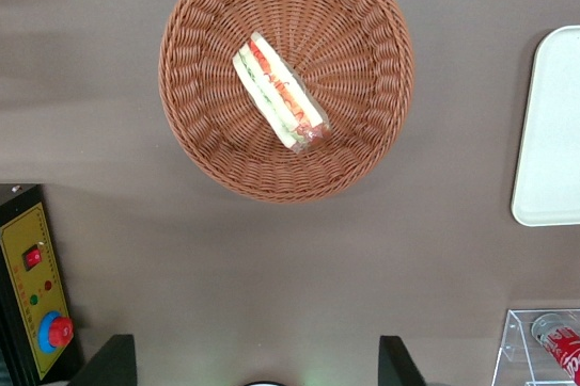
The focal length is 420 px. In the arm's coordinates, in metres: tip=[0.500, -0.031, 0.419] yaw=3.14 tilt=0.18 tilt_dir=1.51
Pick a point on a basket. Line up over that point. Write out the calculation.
Basket: at (317, 5)
Going straight down, the gripper lands at: (282, 144)
Offset right in the image ~ 0.045 m
Offset up in the image ~ 0.164 m
Image right, in the arm's axes = (cos(yaw), sin(yaw)) = (cos(3.14), sin(3.14)) = (-1.000, 0.002)
Image up, in the arm's axes = (-sin(yaw), cos(yaw)) = (-0.002, -1.000)
Move = offset right * image right + offset up * image up = 0.045 * (-1.000, 0.002) + 0.164 * (-0.002, -1.000) = (-0.045, -0.164) m
Goal = tip + move = (0.500, -0.031) + (-0.045, -0.164) = (0.455, -0.195) m
Distance to move = sqrt((-0.045)**2 + (-0.164)**2) = 0.170 m
Lined up already (within 0.02 m)? 0.170 >= 0.02, so no
